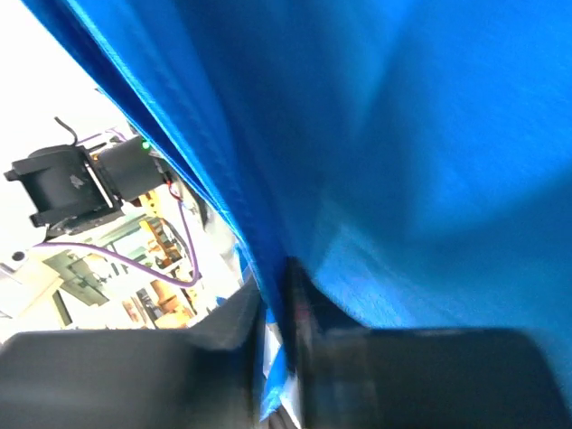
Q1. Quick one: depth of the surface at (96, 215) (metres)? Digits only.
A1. 0.36

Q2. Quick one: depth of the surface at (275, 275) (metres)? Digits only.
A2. 0.11

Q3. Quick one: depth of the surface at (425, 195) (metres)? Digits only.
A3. 0.09

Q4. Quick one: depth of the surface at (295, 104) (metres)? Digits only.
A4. 0.12

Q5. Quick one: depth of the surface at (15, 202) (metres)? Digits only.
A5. 0.31

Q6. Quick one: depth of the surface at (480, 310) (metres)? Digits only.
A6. 0.10

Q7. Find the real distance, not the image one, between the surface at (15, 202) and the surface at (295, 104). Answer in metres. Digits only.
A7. 0.31

